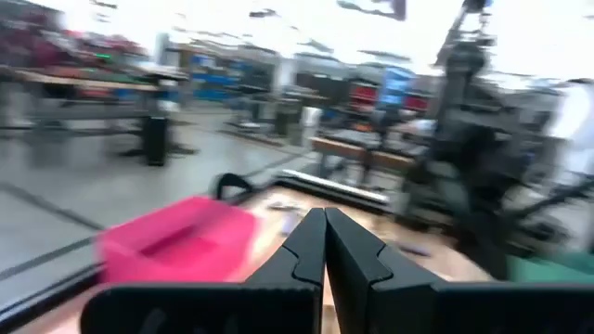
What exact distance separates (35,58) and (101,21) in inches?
46.17

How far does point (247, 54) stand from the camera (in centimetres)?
478.4

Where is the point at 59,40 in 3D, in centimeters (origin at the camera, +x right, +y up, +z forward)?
(-258.2, 139.8, 321.1)

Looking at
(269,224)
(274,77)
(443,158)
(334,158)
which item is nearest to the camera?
(443,158)

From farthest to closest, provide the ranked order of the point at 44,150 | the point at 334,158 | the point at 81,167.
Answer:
1. the point at 44,150
2. the point at 81,167
3. the point at 334,158

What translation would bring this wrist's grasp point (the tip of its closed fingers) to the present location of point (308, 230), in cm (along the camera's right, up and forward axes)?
(-0.7, 0.2, -2.7)

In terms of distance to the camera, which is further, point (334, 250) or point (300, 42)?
point (300, 42)

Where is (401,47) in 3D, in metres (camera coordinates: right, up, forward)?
(1.325, 1.580, 3.873)

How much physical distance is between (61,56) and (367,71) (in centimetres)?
361.2

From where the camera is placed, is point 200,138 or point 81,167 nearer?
point 81,167

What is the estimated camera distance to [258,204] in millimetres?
658

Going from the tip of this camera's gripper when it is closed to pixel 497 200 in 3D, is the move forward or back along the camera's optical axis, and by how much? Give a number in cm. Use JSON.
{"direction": "forward", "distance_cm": 24.2}

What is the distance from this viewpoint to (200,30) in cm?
485.8

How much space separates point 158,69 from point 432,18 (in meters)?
3.580

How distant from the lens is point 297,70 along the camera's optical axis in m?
4.537

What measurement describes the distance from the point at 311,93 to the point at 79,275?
171.47 inches

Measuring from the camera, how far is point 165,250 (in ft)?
1.419

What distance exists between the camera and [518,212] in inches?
13.64

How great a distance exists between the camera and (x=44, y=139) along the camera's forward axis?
322.3cm

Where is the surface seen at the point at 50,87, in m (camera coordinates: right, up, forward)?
(-2.503, 0.828, 2.996)

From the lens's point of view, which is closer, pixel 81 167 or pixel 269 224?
pixel 269 224

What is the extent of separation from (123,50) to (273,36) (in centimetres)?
206.6

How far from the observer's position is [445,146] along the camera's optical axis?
1.360 feet

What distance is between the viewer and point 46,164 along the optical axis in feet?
9.437

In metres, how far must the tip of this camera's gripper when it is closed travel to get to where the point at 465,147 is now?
0.359

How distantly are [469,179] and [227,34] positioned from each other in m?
5.112

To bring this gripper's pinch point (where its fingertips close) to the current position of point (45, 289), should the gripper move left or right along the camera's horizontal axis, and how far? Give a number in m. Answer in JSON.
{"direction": "left", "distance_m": 0.273}
